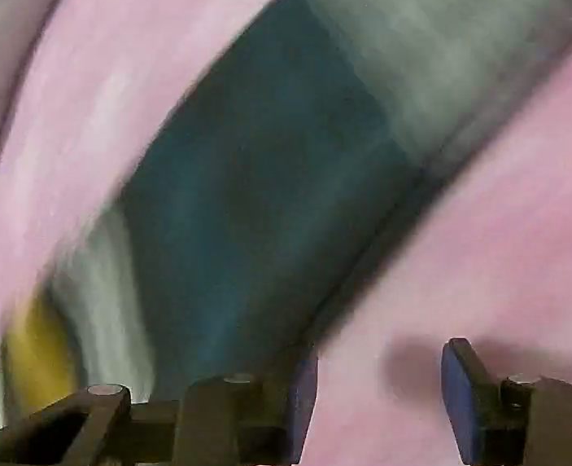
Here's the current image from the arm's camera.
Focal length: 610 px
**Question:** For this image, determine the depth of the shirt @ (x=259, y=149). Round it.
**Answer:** ~24 centimeters

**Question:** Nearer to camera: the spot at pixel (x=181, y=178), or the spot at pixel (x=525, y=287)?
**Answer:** The spot at pixel (x=525, y=287)

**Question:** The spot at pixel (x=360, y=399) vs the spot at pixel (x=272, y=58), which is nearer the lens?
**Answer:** The spot at pixel (x=360, y=399)

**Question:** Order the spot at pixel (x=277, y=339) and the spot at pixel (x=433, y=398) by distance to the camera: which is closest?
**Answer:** The spot at pixel (x=433, y=398)

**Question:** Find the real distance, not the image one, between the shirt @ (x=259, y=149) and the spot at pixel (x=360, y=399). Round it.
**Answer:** ~11 centimeters

